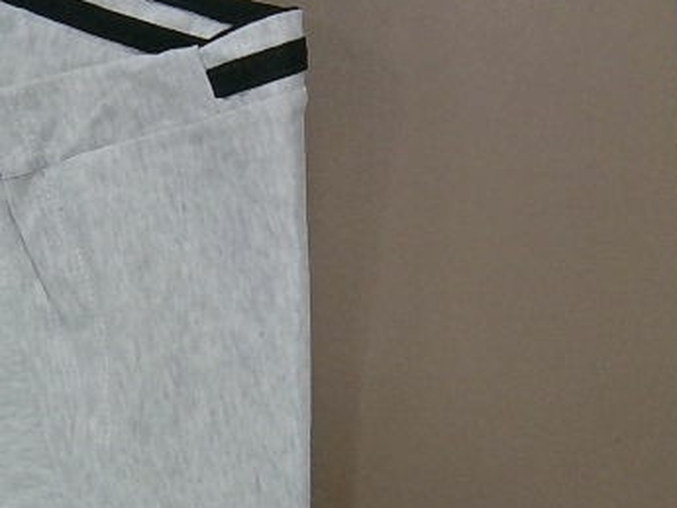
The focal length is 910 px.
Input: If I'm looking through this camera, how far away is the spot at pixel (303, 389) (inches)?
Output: 13 inches.
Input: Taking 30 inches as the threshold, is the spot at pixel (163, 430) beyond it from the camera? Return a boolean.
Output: False
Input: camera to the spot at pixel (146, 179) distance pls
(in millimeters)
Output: 349 millimeters.
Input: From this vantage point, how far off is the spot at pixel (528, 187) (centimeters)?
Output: 35 centimeters.
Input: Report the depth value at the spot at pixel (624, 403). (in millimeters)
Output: 349 millimeters.
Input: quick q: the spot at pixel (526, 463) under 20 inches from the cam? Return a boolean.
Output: True
